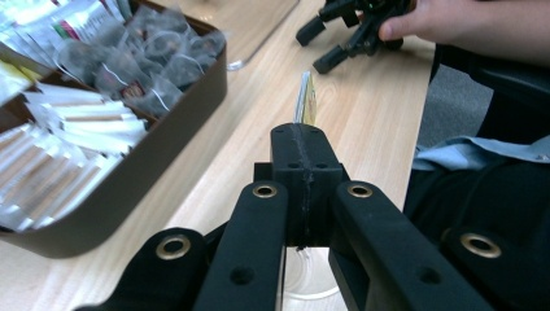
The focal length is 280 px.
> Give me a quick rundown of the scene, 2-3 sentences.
A black gripper is over a light wood table, with a thin flat item at its tip. On the left is a brown compartmented tray holding small packets and clear-wrapped bags. At the upper right, a person's hand is next to another black mechanical device.
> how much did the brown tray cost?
Can't tell from the photo.
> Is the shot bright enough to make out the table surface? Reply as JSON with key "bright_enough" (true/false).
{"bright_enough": true}
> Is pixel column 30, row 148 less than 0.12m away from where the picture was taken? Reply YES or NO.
NO.
